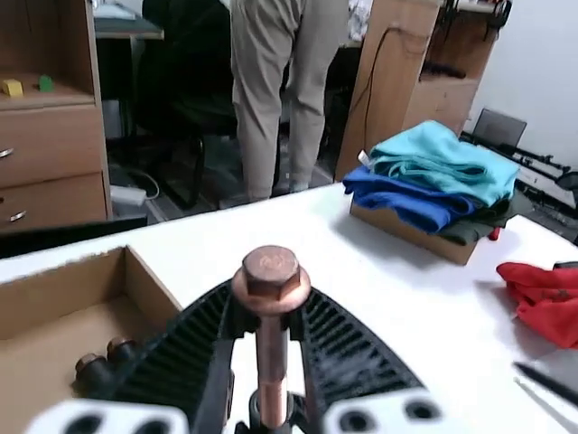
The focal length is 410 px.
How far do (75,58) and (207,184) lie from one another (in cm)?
72.9

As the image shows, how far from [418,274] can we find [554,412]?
15.8 cm

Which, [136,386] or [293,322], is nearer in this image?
[136,386]

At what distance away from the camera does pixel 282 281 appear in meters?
0.11

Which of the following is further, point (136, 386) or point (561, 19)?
point (561, 19)

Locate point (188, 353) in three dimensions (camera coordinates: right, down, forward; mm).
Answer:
(-21, 32, 93)

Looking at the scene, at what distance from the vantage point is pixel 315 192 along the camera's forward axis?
20.59 inches

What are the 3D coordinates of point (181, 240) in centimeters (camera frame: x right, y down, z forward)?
(-10.1, 2.9, 40.7)

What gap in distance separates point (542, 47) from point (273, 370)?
231.2cm

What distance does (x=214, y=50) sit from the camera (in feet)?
4.95

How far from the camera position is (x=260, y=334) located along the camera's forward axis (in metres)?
0.12

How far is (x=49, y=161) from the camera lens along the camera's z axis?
0.93m

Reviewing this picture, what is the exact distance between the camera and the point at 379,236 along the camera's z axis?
46.4 cm

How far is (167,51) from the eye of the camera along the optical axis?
1429 mm

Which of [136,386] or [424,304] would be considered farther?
[424,304]

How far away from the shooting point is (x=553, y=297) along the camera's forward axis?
34.7cm

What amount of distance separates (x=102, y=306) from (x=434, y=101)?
1.61 m

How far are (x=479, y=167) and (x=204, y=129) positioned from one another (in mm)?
1122

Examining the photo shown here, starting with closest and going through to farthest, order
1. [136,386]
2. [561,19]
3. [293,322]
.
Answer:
[136,386]
[293,322]
[561,19]

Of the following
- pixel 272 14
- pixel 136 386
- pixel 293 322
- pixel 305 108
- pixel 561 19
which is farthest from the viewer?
pixel 561 19

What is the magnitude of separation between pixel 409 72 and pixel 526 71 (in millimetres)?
937

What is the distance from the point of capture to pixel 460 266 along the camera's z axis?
44.0cm

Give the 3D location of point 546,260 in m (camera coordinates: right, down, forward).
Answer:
(0.303, 0.056, 0.471)
